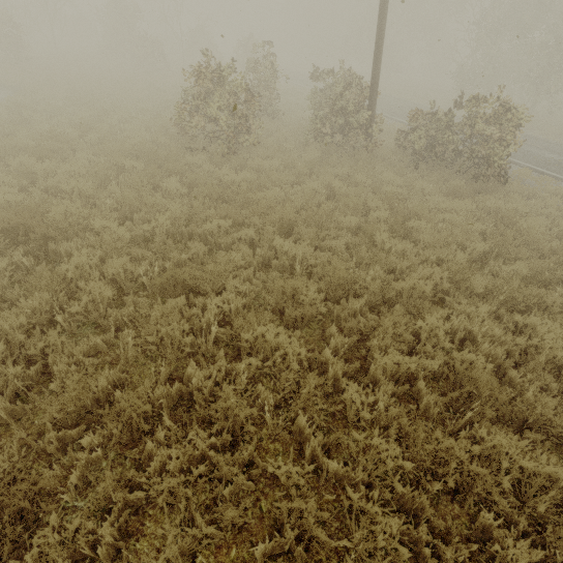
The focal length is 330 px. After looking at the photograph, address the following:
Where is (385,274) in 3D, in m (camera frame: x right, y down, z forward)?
(1.88, -0.13, 6.00)

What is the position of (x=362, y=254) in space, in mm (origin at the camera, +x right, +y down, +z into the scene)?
(1604, -552, 6525)

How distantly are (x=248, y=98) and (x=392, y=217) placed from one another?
641 centimetres

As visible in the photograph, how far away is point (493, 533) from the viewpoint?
10.5ft

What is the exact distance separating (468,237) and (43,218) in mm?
8433

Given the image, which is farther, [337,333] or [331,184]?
[331,184]

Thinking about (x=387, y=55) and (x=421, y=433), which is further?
(x=387, y=55)

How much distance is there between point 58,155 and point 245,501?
10385 mm

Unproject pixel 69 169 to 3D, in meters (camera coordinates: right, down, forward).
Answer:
(-5.21, -2.78, 8.05)

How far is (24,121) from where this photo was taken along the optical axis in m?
12.0

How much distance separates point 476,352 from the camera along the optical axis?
4877 millimetres

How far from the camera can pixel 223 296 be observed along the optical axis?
5132 millimetres

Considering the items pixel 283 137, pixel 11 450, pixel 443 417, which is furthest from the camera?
pixel 283 137

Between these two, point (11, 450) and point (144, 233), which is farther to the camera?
point (144, 233)

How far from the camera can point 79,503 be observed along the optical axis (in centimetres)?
313

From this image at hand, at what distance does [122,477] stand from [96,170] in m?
7.67

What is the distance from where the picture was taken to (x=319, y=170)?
1032 centimetres

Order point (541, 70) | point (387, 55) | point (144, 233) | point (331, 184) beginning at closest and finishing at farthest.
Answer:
point (144, 233) < point (331, 184) < point (541, 70) < point (387, 55)

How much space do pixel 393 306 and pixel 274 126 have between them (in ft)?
34.5

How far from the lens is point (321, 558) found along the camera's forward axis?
9.84ft

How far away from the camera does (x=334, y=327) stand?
16.1ft

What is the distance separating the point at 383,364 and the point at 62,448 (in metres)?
3.71

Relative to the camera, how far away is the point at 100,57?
29420mm
